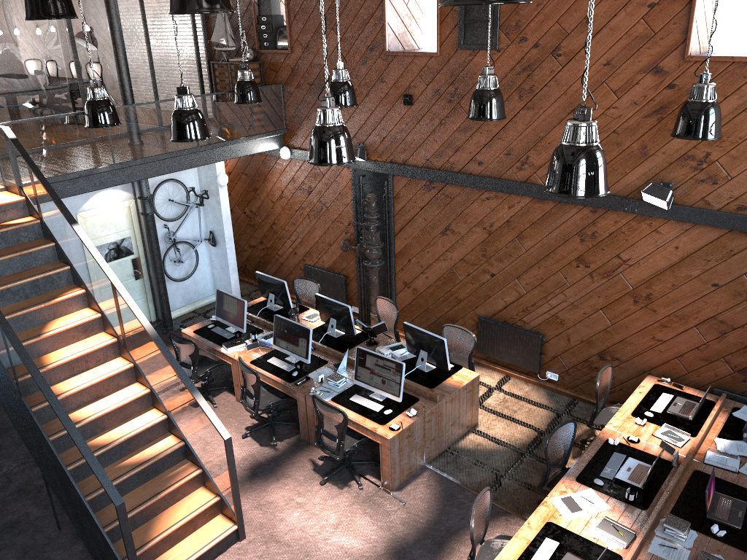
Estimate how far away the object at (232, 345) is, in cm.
903.6
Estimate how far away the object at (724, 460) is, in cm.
645.4
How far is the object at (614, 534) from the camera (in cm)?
563.4
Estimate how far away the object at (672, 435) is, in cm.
685.4
